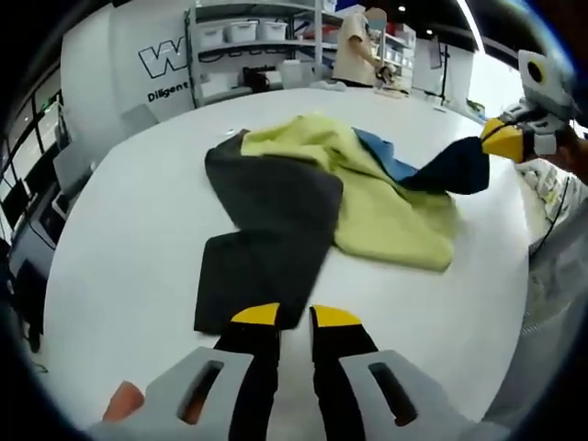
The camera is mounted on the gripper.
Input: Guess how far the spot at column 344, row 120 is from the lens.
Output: Maybe 427 mm.
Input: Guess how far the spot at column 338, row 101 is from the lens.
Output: Maybe 639 mm.
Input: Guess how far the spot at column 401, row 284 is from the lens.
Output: Maybe 133 mm.
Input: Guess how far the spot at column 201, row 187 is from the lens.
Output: Maybe 233 mm.
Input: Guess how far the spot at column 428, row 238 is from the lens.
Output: Maybe 146 mm.
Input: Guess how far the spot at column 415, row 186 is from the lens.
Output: Maybe 189 mm.
